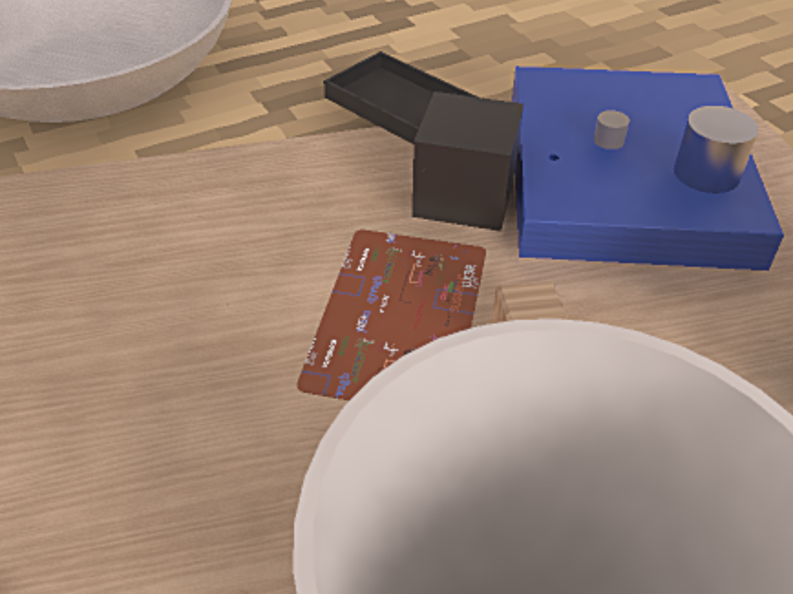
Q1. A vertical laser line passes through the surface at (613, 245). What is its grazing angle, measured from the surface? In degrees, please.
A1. 0

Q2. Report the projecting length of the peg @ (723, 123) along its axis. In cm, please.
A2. 2.4

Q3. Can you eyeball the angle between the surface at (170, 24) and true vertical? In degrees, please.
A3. 55

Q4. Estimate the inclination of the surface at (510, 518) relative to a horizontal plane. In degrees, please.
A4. 82

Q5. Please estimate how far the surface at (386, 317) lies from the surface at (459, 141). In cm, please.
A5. 7.5

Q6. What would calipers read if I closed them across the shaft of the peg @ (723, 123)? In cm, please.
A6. 2.6

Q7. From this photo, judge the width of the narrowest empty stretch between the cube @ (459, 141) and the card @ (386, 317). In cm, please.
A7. 1.2

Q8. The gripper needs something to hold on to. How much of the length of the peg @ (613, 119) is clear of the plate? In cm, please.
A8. 1.1

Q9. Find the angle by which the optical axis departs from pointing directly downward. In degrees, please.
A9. 45

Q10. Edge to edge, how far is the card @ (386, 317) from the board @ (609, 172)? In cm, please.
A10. 1.3

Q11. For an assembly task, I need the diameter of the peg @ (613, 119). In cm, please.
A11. 1.3

